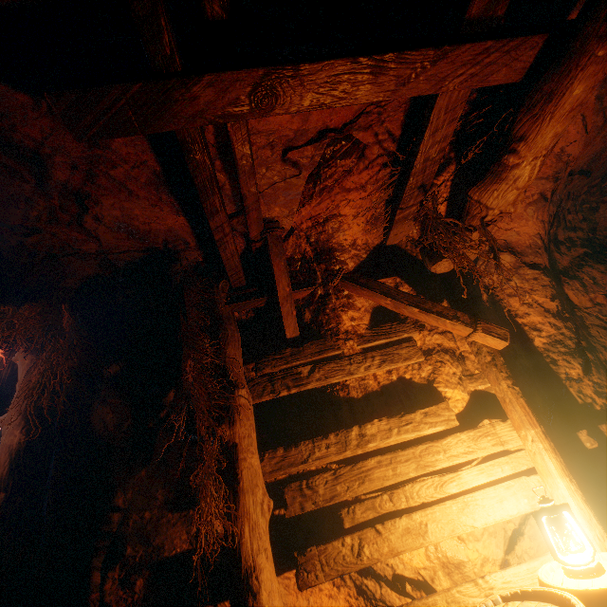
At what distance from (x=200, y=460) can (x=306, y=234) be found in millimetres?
2367

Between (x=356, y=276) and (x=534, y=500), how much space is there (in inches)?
102

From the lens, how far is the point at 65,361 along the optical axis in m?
2.60

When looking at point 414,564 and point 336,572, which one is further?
point 414,564

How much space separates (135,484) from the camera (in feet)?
9.96

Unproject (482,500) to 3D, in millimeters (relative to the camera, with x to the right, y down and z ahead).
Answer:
(1582, 1741, 2686)

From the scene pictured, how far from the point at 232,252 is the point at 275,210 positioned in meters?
0.60

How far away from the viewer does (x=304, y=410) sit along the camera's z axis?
335 cm

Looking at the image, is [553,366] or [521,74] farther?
[553,366]

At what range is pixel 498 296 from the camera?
12.6 ft

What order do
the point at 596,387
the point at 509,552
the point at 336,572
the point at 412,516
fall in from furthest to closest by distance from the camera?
the point at 596,387 > the point at 509,552 > the point at 412,516 > the point at 336,572

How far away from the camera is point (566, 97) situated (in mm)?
1974

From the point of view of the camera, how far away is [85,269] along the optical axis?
9.96 feet

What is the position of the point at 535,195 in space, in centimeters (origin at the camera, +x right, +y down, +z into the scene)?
(272, -126, 356)

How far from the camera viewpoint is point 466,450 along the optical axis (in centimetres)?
288

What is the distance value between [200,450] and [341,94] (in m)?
2.95

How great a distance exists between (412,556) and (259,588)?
1519 mm

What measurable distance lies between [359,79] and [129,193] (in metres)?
2.00

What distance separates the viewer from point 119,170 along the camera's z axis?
2.41 m

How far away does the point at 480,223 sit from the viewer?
2.97 m

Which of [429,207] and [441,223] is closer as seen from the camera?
[441,223]

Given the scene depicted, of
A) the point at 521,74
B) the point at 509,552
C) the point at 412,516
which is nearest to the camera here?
the point at 521,74

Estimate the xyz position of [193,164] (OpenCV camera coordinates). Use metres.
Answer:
(-0.78, -0.98, 2.14)
